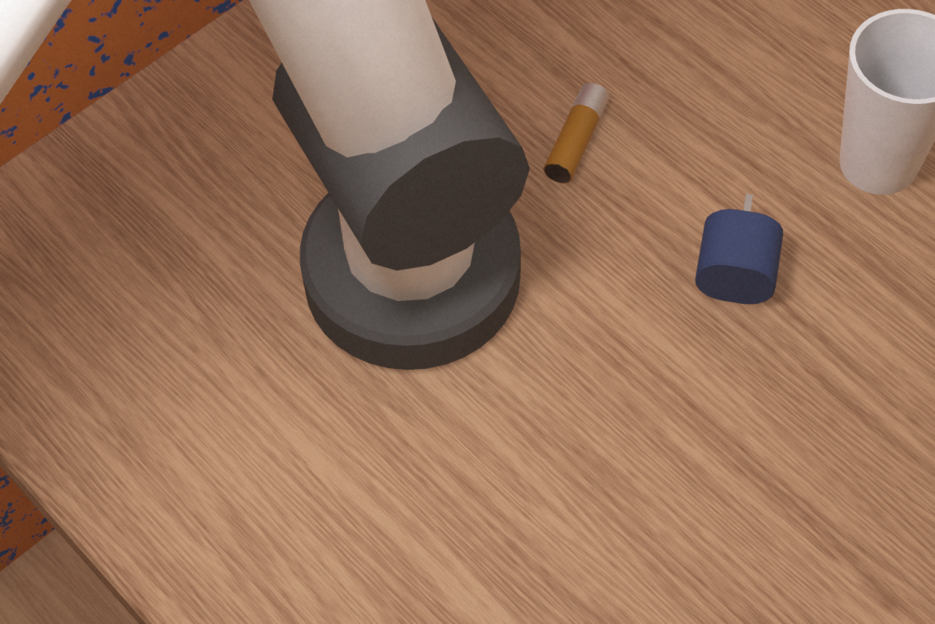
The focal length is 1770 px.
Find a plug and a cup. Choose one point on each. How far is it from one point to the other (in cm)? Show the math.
Plug: pixel (739, 256), depth ≈ 98.0 cm
Cup: pixel (881, 118), depth ≈ 97.8 cm
Difference across the image ≈ 10.9 cm
Depth difference = 98.0 - 97.8 = 0.2 cm
Distance = √(difference across the image² + depth difference²) = √(10.9² + 0.2²) = 10.9 cm
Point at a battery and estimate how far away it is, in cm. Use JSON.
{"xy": [576, 133], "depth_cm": 105.3}
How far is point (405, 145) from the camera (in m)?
0.84
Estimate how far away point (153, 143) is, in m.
1.08
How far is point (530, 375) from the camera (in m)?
0.99
